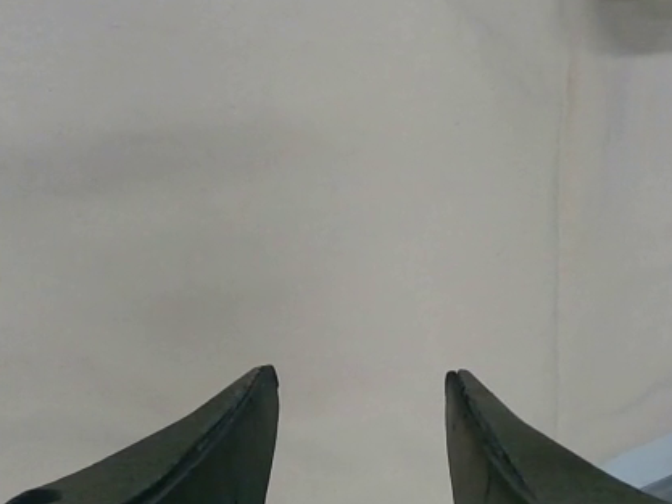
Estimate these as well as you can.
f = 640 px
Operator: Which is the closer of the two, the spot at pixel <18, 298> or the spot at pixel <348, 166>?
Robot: the spot at pixel <18, 298>
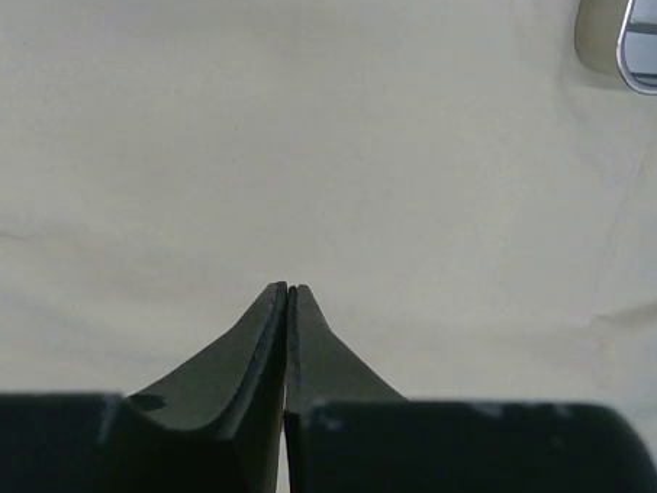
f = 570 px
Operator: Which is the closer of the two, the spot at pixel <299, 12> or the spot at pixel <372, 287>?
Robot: the spot at pixel <299, 12>
